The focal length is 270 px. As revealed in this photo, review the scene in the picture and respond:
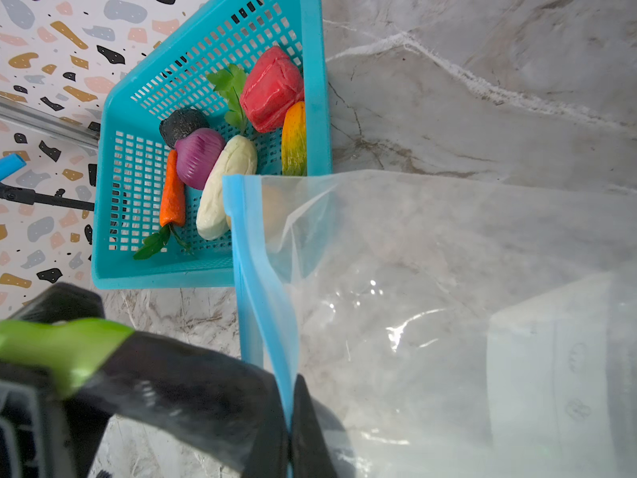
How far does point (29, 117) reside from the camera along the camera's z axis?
0.511 m

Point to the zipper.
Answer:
(255, 269)

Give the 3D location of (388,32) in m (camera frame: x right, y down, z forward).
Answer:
(0.069, -0.195, 0.277)

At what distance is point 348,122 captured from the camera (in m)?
0.288

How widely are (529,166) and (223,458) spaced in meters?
0.256

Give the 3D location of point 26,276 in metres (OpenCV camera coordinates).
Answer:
(-0.630, 0.075, 0.508)

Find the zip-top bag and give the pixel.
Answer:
(449, 289)

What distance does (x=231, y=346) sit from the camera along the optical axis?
1.106 feet

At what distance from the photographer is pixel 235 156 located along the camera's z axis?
302 mm

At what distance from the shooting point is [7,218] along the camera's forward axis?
0.488 meters

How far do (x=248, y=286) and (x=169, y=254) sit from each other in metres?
0.342

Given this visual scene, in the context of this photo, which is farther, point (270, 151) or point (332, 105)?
point (270, 151)

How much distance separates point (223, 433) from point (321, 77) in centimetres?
19.4

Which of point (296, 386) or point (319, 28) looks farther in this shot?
point (319, 28)

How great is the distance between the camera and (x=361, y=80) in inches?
11.24

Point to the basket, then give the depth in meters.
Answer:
(169, 277), 0.251 meters

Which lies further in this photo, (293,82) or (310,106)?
(293,82)

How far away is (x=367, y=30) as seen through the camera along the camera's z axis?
0.288 metres

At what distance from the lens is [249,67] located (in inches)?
12.23

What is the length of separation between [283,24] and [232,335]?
336 millimetres
